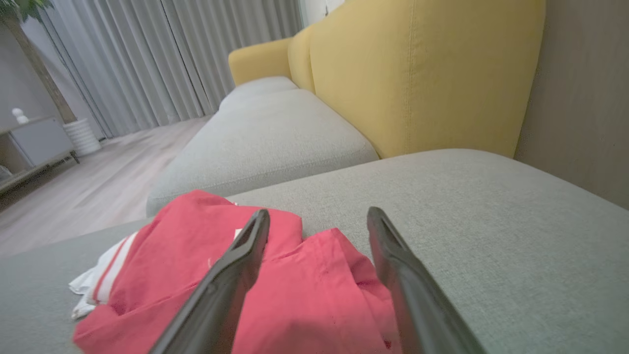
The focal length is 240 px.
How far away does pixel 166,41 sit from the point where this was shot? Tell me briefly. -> Somewhere near 2816 millimeters.
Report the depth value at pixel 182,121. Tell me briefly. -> Maybe 3254 millimeters.
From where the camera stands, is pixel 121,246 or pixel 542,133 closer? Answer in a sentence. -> Pretty sure it's pixel 121,246.
